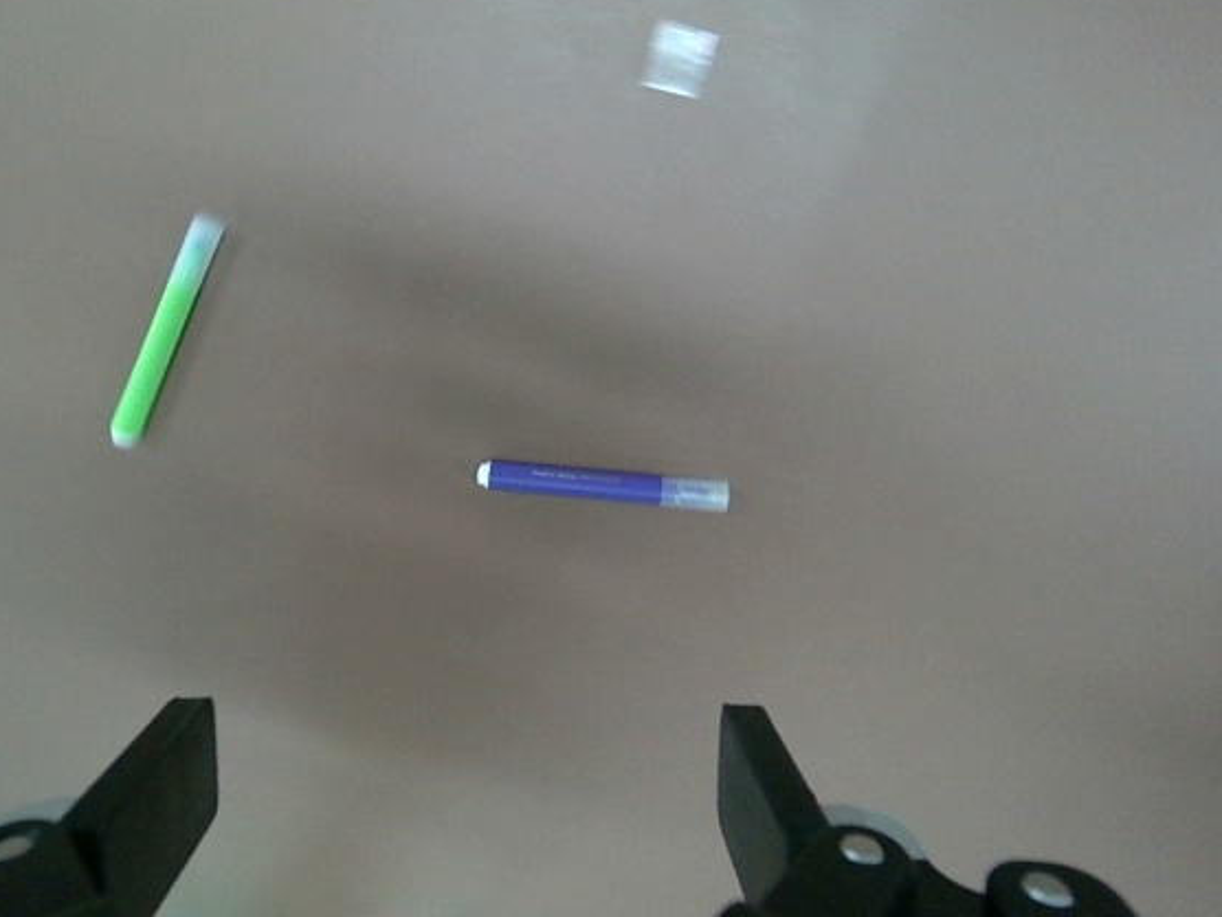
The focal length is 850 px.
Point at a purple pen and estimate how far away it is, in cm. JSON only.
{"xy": [535, 478], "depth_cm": 45.7}
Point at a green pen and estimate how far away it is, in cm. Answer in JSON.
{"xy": [203, 236], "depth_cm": 43.7}
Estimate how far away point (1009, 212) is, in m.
0.406
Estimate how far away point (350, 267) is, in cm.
43.8
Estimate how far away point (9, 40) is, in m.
0.418
